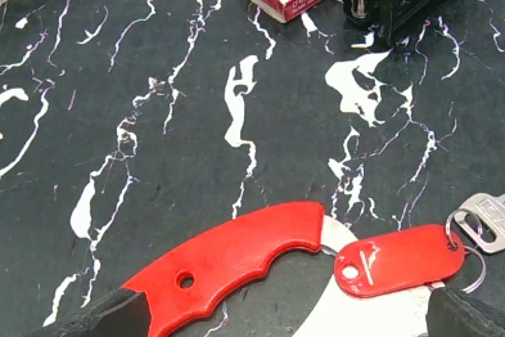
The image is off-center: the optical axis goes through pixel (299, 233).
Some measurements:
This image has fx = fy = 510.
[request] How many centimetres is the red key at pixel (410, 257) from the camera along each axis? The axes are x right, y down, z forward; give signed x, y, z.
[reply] (4.1, 0.9, 18.7)
